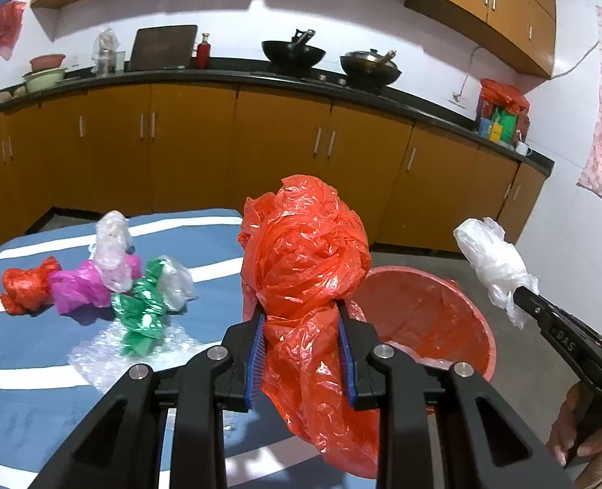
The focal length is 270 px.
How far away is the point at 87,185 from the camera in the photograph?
1.016 metres

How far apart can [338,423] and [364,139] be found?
1.117m

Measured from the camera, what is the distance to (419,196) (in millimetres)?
1215

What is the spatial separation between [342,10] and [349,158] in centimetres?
100.2

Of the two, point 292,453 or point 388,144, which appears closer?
point 292,453

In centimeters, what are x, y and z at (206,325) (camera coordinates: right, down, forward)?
(-11.3, 9.7, 29.5)

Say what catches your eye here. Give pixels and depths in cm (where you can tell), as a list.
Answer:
- blue striped table (18,360)
- crumpled red plastic bag (307,266): 10.4 cm
- bin (428,313): 47.5 cm

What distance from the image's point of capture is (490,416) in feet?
0.148

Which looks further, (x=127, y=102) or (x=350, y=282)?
(x=127, y=102)

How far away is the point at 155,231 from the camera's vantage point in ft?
1.361

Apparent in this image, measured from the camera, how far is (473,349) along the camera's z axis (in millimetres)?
363

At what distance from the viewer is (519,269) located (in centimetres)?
19.6

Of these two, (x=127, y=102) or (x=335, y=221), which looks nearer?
(x=335, y=221)

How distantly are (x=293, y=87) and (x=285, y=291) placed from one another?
1007mm

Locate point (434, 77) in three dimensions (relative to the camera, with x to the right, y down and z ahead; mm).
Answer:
(883, -1090, 1335)

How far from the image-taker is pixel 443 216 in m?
1.295

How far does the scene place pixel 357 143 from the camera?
105.2 cm

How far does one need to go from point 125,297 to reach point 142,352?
0.059m
